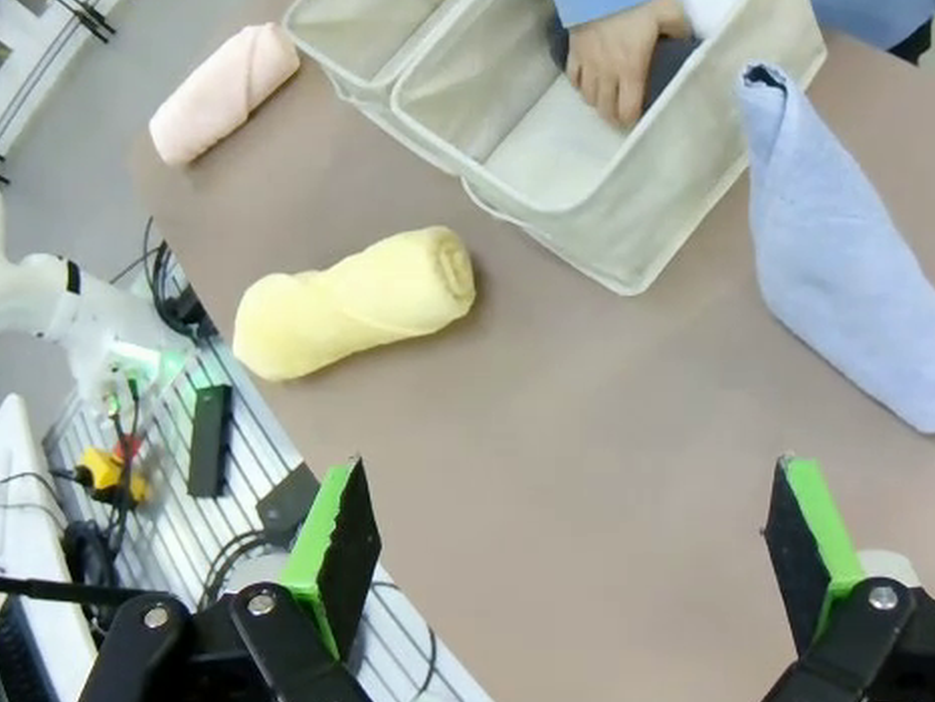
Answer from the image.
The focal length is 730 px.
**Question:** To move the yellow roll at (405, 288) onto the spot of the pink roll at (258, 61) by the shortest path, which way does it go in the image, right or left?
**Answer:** left

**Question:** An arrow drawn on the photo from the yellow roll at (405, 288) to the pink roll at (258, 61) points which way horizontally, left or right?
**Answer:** left

